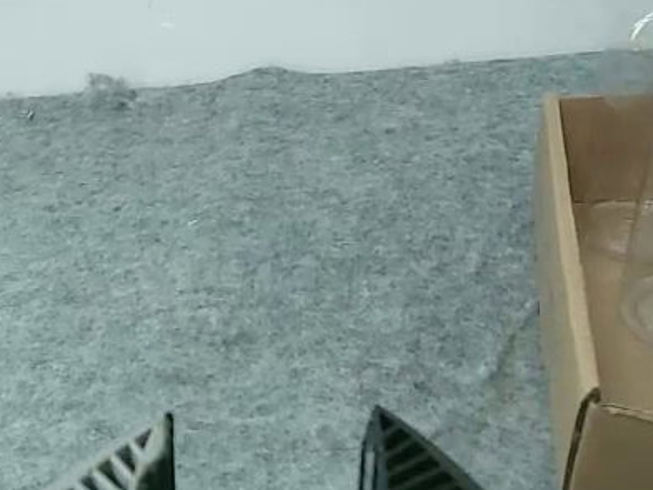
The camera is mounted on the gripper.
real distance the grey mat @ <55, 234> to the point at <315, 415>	17.7 cm
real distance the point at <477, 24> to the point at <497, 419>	26.4 cm
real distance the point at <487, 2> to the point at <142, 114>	20.3 cm
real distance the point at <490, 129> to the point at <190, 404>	21.3 cm
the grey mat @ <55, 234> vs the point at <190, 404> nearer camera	The point at <190, 404>
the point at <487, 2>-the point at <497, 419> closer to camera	The point at <497, 419>
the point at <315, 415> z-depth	25.8 cm
